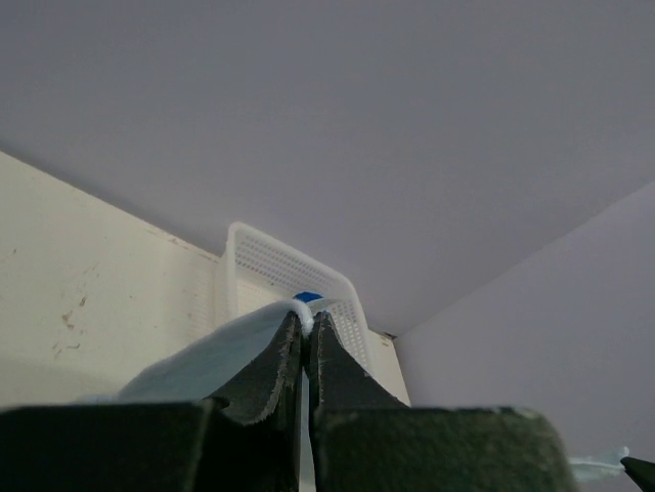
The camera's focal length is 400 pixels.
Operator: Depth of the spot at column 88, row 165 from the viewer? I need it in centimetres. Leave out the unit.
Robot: 61.8
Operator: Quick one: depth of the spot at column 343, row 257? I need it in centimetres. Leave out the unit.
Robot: 87.9
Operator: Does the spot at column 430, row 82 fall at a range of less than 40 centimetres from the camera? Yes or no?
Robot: no
